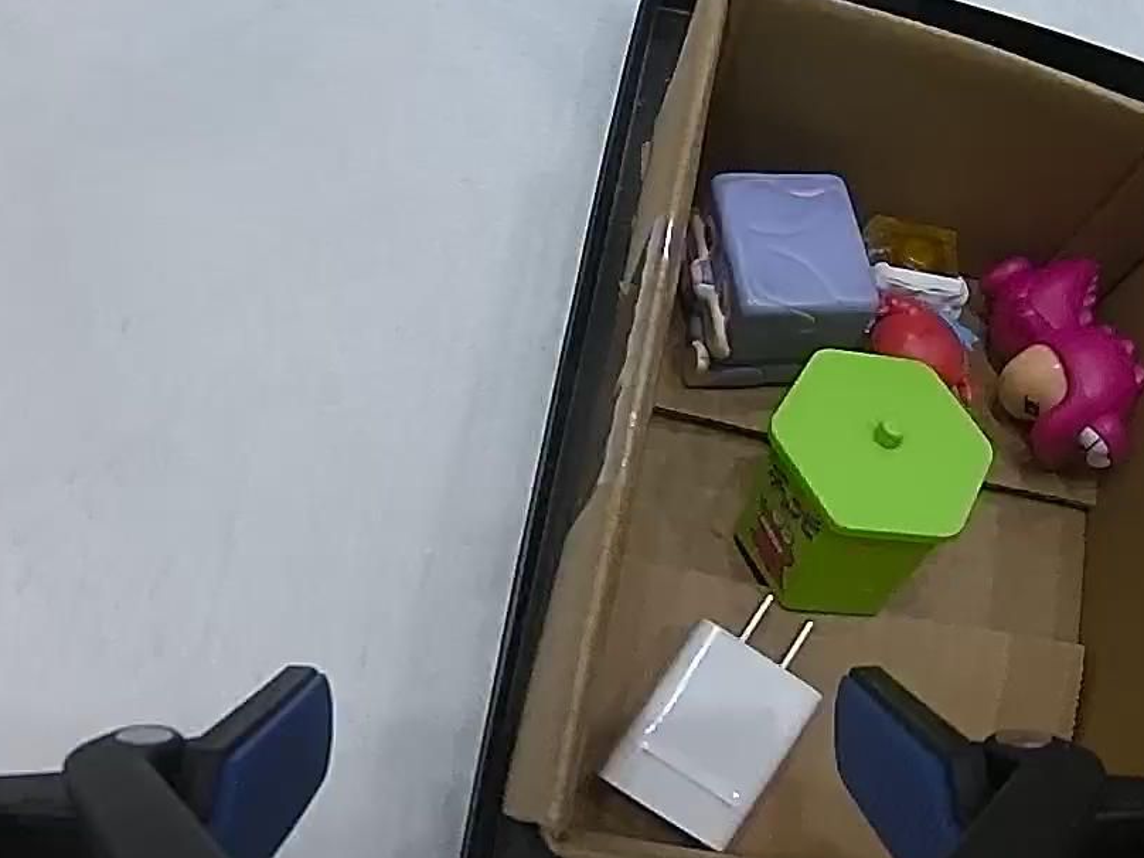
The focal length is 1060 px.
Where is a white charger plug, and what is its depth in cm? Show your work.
Location: (712, 738)
Opposite edges: (665, 674), (786, 751)
Apparent size = √((786 − 665)² + (751 − 674)²) = 143 px
True size ≈ 3.4 cm
Distance from the camera = focal length × true size / apparent size = 1060 × 3.4 / 143 = 25.2 cm
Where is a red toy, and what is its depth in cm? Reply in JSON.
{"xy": [918, 341], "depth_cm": 26.6}
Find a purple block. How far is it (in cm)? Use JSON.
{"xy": [790, 256], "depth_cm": 25.1}
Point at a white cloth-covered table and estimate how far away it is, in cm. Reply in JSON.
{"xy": [30, 200], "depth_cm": 29.9}
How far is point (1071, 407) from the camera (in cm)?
25.6
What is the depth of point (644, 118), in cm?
31.9
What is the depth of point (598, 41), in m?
0.340
